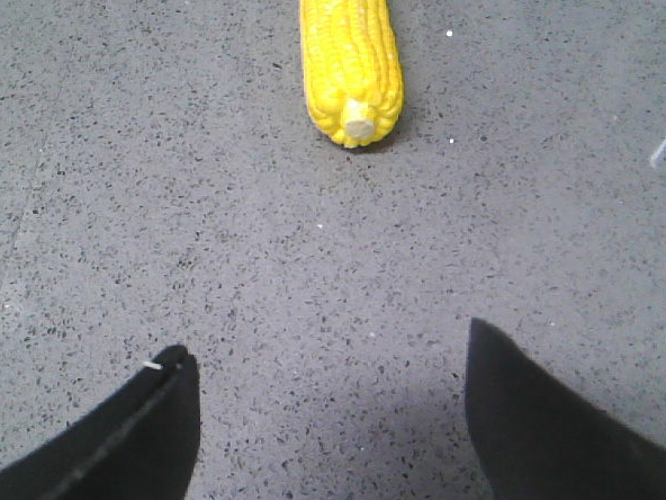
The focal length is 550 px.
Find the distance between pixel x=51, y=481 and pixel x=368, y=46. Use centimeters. 24.2 centimeters
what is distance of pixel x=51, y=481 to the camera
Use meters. 0.069 meters
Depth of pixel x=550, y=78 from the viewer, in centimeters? 31.9 centimeters
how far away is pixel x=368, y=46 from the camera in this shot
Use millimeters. 268 millimeters
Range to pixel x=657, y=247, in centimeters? 26.8 centimeters
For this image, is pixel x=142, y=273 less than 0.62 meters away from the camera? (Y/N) Y
